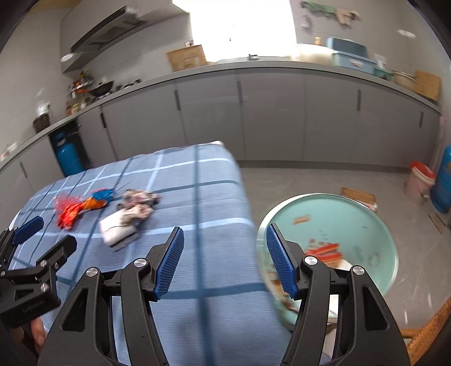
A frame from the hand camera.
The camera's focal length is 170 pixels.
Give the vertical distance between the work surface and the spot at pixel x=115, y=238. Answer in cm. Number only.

2.1

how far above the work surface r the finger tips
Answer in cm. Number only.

7.8

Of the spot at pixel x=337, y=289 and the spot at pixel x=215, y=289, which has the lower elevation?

spot at pixel x=215, y=289

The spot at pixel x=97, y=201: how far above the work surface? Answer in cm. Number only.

2.0

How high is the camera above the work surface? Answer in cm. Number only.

18.0

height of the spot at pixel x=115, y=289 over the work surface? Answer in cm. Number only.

11.3

